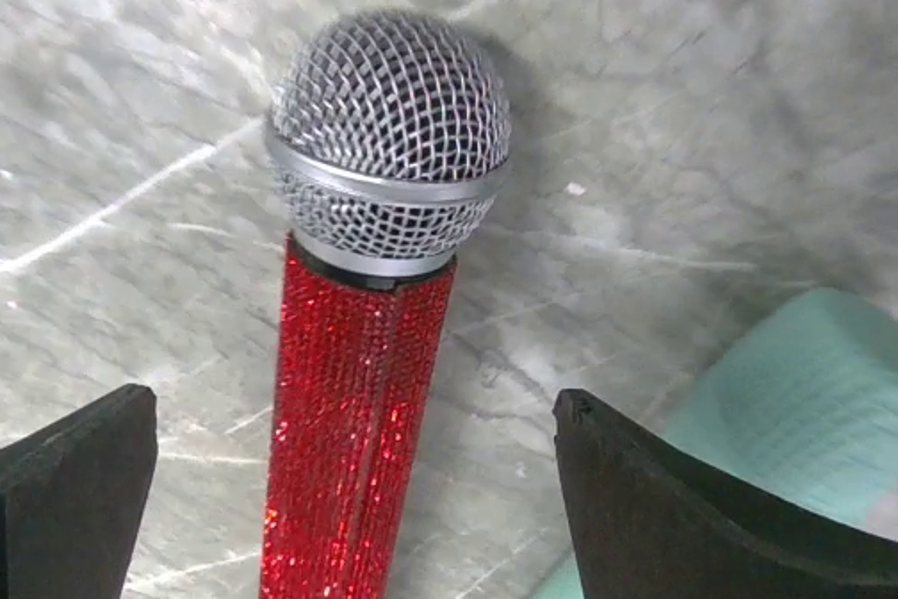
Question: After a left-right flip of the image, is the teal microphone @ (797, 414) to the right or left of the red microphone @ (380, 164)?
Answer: Left

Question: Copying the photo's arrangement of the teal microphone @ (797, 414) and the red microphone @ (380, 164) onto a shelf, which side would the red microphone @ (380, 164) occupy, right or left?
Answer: Left

